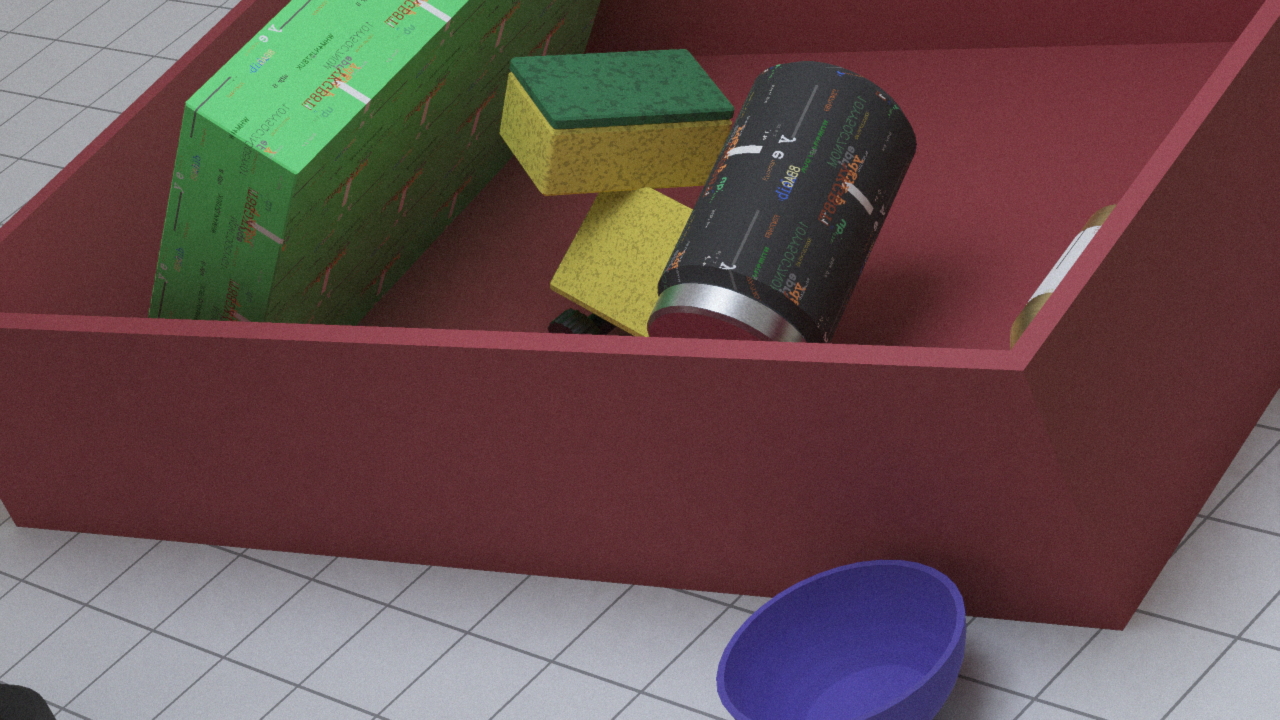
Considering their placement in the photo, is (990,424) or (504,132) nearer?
(990,424)

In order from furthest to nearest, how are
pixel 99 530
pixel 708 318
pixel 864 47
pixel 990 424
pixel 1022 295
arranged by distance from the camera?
pixel 864 47 → pixel 99 530 → pixel 1022 295 → pixel 708 318 → pixel 990 424

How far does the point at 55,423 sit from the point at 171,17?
0.57 m

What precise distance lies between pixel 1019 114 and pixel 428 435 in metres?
0.35

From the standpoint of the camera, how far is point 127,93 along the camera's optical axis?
201.3cm

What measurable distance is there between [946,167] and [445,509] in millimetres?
302

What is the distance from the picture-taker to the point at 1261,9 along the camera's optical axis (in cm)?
135.2

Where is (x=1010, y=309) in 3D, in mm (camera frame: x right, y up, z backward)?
(156, 21, -1466)

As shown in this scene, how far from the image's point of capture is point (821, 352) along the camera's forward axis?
4.149 ft

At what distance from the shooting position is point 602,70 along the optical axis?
1519 millimetres

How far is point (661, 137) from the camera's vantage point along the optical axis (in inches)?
59.12

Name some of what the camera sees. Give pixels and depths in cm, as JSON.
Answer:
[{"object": "jar", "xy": [787, 210], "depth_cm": 139.7}]

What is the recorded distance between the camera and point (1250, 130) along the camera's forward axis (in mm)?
1328

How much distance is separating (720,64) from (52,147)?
17.53 inches

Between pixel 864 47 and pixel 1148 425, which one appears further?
pixel 864 47

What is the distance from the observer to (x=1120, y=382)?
4.127ft

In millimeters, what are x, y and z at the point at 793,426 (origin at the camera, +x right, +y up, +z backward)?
(57, -25, -1290)

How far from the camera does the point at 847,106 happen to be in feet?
4.66
